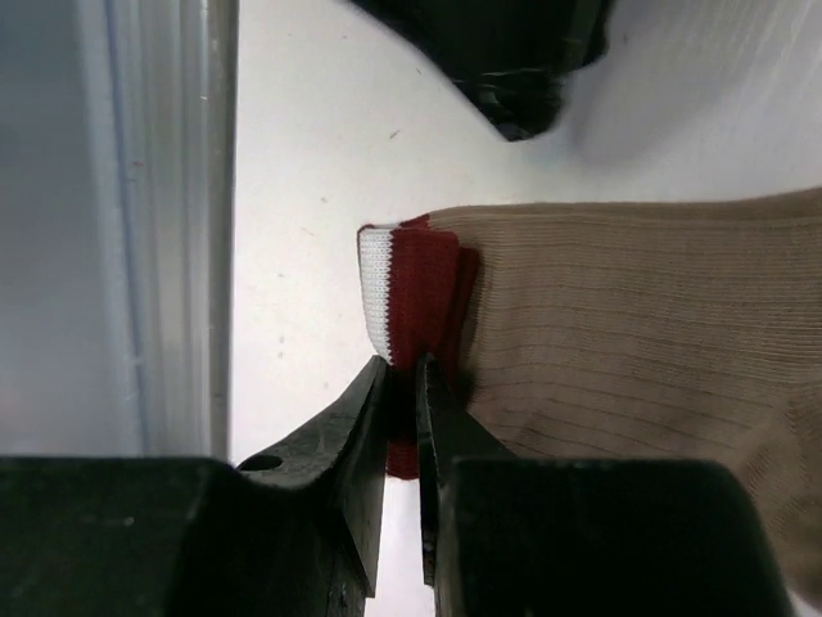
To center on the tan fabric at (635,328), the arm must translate right.
